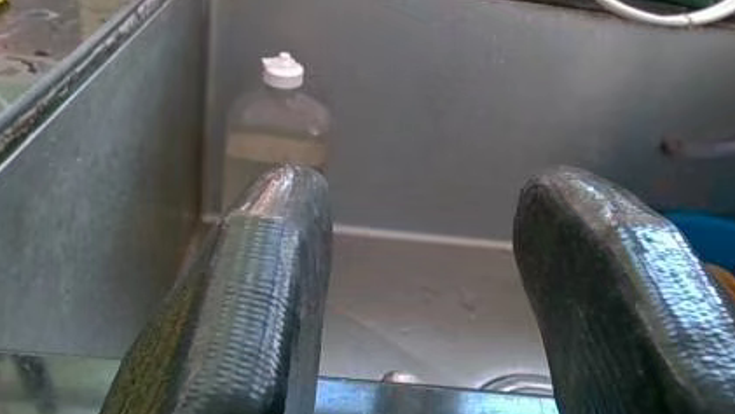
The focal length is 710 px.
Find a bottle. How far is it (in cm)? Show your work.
Pixel: (278, 124)
Endpoints: (227, 129), (327, 136)
Size in the image = √((327 - 227)² + (136 - 129)²) = 100 px
Actual size ≈ 7.2 cm
Distance from the camera = focal length · actual size / size in the image = 710 · 7.2 / 100 = 51.1 cm
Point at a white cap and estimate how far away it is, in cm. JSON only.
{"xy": [283, 72], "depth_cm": 48.9}
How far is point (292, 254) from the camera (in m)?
0.072
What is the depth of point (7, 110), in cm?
22.9
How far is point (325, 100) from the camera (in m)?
0.547
